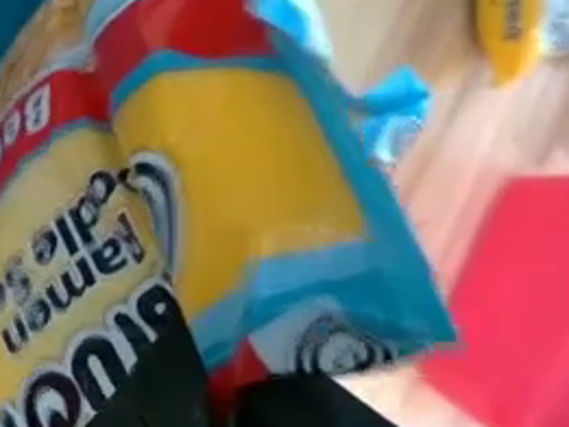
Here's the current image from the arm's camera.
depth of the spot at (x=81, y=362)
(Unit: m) about 0.102 m
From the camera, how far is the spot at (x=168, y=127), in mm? about 92 mm
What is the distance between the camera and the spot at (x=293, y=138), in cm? about 8.9 cm
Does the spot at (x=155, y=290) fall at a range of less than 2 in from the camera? no
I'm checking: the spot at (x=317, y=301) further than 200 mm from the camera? no
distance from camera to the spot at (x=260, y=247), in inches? about 3.3 in
